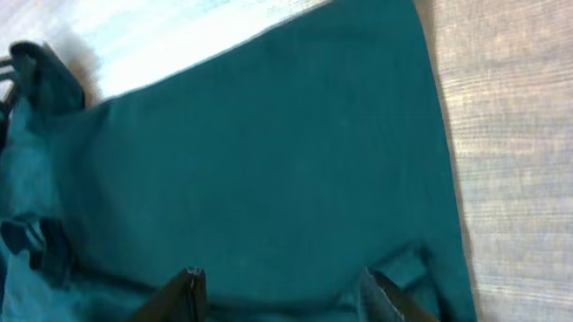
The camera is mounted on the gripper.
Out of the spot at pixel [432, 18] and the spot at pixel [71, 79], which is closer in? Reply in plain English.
The spot at pixel [432, 18].
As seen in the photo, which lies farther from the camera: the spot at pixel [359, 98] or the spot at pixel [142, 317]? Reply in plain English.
The spot at pixel [359, 98] is the farther one.
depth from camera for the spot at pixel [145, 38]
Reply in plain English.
Somewhere near 359 mm.
